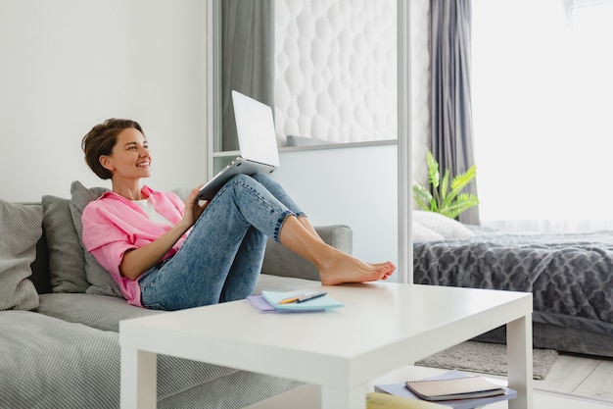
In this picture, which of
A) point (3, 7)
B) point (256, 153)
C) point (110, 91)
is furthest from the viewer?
point (110, 91)

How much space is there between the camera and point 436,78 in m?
5.82

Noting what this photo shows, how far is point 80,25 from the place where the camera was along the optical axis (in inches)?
115

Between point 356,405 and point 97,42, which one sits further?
point 97,42

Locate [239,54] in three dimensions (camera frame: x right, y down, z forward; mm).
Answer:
(-375, -837, 3533)

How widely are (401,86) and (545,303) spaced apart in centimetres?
127

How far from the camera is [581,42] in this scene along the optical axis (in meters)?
5.29

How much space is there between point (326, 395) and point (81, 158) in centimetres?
237

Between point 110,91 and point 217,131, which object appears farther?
point 217,131

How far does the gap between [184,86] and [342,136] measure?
38.1 inches

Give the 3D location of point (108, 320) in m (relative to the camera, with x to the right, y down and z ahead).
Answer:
(-0.57, 0.33, 1.80)

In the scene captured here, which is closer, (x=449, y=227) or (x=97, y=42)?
(x=97, y=42)

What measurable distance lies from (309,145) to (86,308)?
1.62 meters

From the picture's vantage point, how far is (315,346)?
0.96 metres

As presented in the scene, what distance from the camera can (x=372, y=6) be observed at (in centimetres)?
308

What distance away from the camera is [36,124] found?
8.98 ft

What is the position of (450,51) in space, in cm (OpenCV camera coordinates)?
(132, -139, 577)

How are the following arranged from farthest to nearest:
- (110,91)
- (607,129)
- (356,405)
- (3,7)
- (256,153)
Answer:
(607,129) > (110,91) > (3,7) > (256,153) > (356,405)

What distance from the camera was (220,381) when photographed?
1739 millimetres

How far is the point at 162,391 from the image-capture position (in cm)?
152

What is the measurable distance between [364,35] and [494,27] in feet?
9.94

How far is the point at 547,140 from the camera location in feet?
17.5

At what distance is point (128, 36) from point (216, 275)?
1.70m
